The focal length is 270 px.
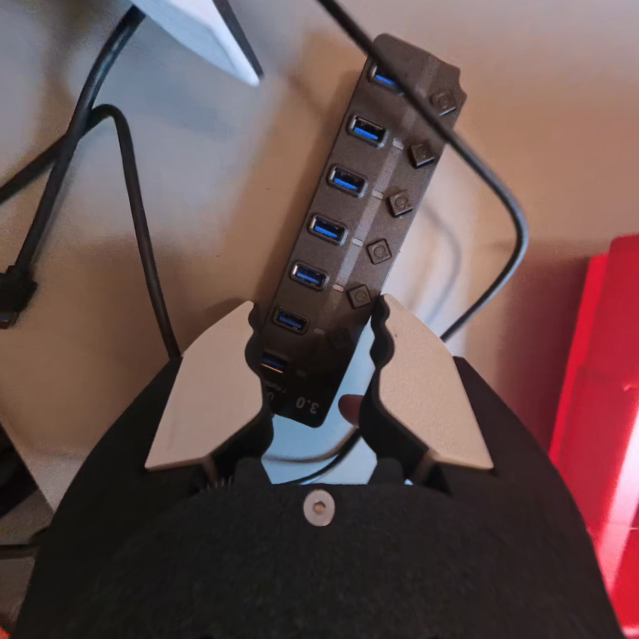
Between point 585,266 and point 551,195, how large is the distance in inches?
1.79

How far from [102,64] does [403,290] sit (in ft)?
0.59

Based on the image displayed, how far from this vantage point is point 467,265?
0.498 ft

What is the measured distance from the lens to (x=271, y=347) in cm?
12.8

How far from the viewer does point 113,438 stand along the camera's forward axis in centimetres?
6.5

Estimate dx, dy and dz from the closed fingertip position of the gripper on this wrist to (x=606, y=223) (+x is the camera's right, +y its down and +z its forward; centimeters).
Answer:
(16.0, -4.5, 0.5)

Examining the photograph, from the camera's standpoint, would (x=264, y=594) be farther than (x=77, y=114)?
No

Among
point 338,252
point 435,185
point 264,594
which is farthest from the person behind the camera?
point 435,185

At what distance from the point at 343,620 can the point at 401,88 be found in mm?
161

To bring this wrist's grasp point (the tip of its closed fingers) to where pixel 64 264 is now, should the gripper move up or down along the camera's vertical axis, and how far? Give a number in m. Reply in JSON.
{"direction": "up", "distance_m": 0.022}

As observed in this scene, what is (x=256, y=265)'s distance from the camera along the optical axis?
14.9cm

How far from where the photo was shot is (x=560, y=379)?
16.7 centimetres

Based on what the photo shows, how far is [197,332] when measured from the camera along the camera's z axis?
0.16 m

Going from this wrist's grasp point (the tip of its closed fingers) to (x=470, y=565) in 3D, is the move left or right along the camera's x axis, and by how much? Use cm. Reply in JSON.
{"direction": "right", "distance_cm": 2.5}

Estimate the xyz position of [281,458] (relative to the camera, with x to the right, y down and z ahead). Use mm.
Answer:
(-25, 90, 174)

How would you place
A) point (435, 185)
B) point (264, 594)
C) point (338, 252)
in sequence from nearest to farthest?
point (264, 594) → point (338, 252) → point (435, 185)

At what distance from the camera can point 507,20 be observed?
0.13 m

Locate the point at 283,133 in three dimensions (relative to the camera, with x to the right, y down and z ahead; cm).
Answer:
(-1.8, -9.4, 13.6)

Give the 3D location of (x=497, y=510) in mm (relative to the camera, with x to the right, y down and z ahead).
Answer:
(35, 37, 52)

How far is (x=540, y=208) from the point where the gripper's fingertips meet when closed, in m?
0.13

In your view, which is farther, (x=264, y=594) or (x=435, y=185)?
(x=435, y=185)

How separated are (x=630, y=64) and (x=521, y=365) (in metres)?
0.16

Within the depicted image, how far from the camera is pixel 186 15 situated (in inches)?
2.95

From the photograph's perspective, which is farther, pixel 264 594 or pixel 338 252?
pixel 338 252

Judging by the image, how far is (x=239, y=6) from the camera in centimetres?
12.5

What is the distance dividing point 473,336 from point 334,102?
0.15m

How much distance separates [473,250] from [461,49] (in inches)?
3.79
